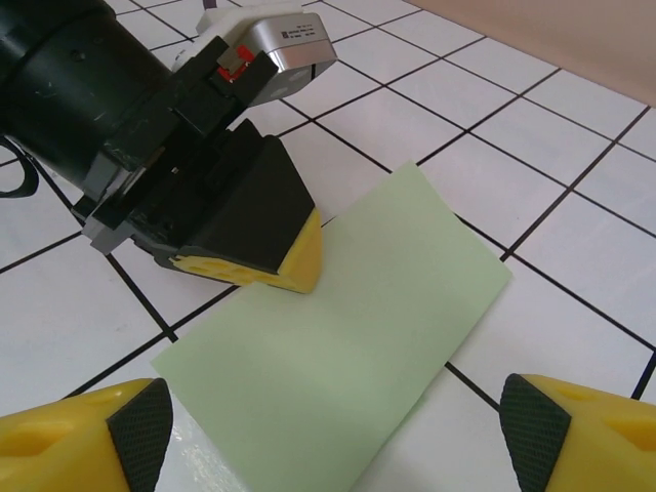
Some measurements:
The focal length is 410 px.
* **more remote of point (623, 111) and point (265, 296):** Point (623, 111).
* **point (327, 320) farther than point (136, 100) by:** 66 millimeters.
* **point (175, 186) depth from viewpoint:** 145 millimeters.
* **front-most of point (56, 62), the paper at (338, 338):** Point (56, 62).
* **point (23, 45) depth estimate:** 118 millimeters.
